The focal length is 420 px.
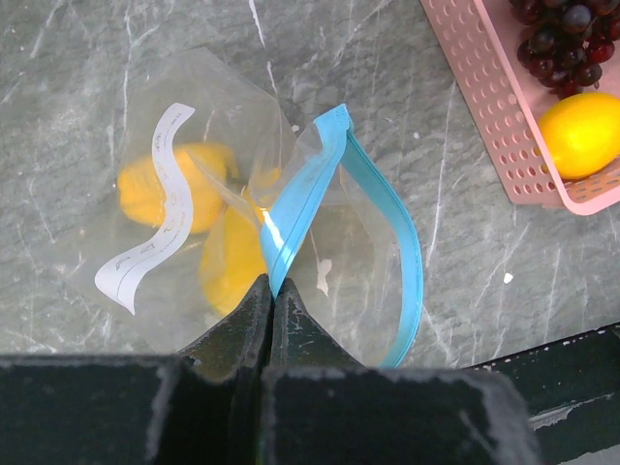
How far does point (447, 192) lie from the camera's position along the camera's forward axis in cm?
39.1

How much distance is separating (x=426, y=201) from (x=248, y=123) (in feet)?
0.577

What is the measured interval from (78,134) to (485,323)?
0.405 meters

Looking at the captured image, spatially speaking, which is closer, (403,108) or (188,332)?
(188,332)

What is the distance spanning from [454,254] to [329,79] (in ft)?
0.645

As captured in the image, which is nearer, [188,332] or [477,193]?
[188,332]

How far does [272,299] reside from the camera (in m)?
0.118

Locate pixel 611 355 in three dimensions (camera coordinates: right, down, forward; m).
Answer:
(0.296, 0.120, 0.416)

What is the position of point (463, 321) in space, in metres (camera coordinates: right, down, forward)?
(0.144, 0.083, 0.397)

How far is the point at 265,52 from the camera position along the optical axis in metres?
0.367

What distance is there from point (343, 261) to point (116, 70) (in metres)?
0.258

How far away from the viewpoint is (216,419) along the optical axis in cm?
4.7

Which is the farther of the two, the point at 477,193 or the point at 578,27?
the point at 477,193

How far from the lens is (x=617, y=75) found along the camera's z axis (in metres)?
0.407

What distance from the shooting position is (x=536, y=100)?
0.396 m

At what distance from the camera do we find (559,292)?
1.341 feet

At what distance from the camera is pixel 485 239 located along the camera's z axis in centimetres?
39.8
